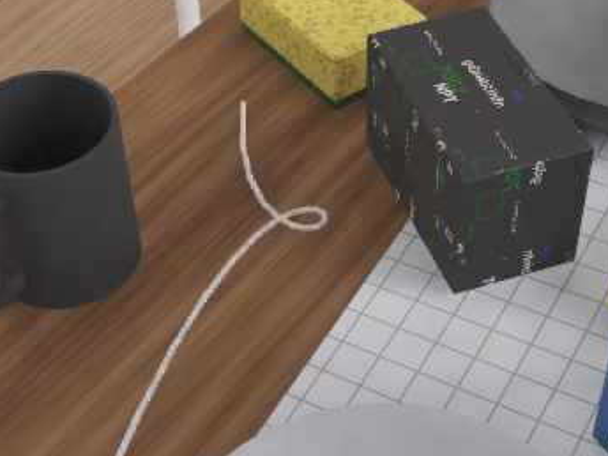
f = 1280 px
[request] the depth at the mug @ (52, 214)? In meters, please.
[reply] 0.610m
[request] Estimate the camera's range to pixel (255, 449). In meters, please.
[reply] 0.571m
[request] What is the distance between the camera and pixel (144, 212)? In meters, please.
[reply] 0.706m
[request] How far back from the lens is pixel (83, 121)? In meters, please.
[reply] 0.664m
[request] How much distance separates the camera from pixel (423, 304)? In meters, please.
[reply] 0.650m
[request] Which is the far one, pixel (442, 165) or pixel (372, 142)?
[reply] pixel (372, 142)
[request] From the camera, how far is pixel (69, 126)? In meters, please.
[reply] 0.669m
